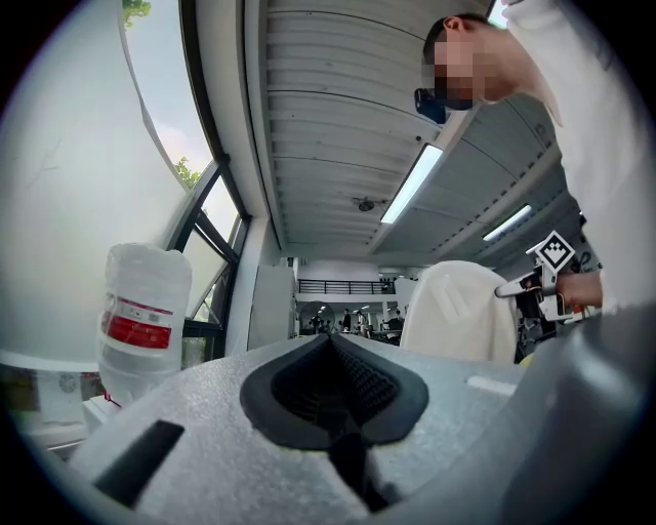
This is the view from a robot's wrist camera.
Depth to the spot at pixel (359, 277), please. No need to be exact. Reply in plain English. 506 cm, roughly.
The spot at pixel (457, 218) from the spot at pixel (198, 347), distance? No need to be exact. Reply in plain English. roughly 425 cm
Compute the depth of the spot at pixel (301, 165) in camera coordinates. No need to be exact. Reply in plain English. I'd say 167 cm.
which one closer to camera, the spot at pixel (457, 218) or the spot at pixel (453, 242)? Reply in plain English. The spot at pixel (457, 218) is nearer.
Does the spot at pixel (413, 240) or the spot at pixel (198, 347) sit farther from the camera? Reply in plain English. The spot at pixel (413, 240) sits farther back.
